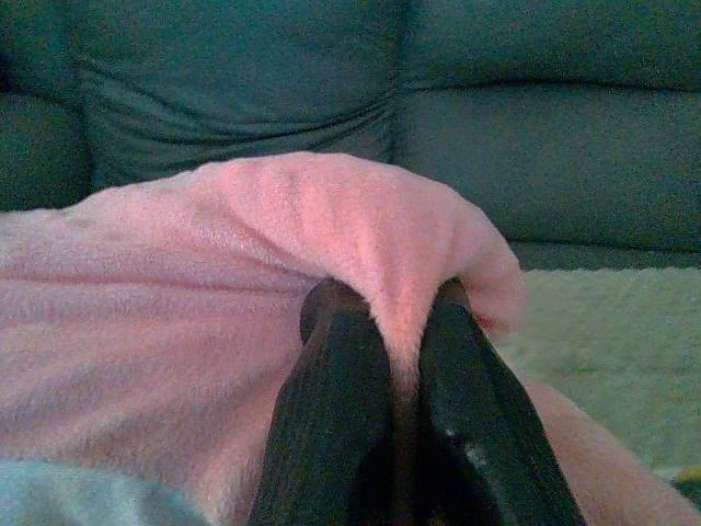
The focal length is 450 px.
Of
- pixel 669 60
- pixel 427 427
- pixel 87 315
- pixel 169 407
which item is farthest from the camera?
pixel 669 60

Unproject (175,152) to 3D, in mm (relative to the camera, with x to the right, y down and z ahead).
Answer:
(-249, -150, 620)

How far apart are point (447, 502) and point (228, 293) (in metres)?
0.070

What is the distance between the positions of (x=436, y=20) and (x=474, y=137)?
164mm

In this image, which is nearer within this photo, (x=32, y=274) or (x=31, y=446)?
(x=31, y=446)

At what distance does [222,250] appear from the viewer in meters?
0.108

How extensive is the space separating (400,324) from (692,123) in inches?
28.58

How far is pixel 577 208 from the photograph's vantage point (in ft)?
2.023

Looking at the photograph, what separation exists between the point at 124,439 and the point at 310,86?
0.588 metres

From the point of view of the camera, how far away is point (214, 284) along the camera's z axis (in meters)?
0.109

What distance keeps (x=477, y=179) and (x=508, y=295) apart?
0.551m

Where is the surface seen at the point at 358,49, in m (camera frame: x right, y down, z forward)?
(0.010, -0.284, 0.594)

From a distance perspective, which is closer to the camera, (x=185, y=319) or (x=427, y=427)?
(x=427, y=427)

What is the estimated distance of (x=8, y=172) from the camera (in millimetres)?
578

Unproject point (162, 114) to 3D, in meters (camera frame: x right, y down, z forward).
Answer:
(-0.263, -0.201, 0.607)

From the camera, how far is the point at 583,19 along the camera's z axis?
0.553 metres

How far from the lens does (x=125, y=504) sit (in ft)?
0.237

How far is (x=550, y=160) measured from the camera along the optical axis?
2.004 feet

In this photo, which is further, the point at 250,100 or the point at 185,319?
the point at 250,100

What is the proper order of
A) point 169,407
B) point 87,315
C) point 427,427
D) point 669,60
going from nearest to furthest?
point 427,427 → point 169,407 → point 87,315 → point 669,60

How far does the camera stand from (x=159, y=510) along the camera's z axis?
7.1cm

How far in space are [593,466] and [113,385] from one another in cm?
9.2

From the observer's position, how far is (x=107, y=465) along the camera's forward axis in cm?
7.5
